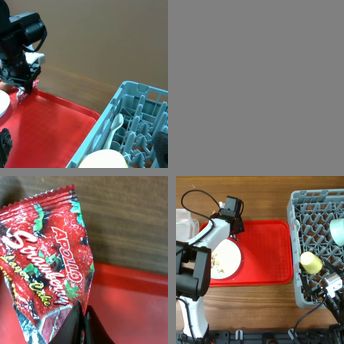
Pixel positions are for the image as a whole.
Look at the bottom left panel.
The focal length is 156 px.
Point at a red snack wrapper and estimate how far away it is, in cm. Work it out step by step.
Location: (43, 254)
Edges: (7, 287), (92, 259)
Size in pixels = √((92 - 7)² + (287 - 259)²) = 89 px
True size ≈ 5.5 cm
Distance = focal length × true size / size in pixels = 156 × 5.5 / 89 = 9.6 cm
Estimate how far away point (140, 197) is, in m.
0.11
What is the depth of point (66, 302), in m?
0.09
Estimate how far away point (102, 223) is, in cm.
11.1
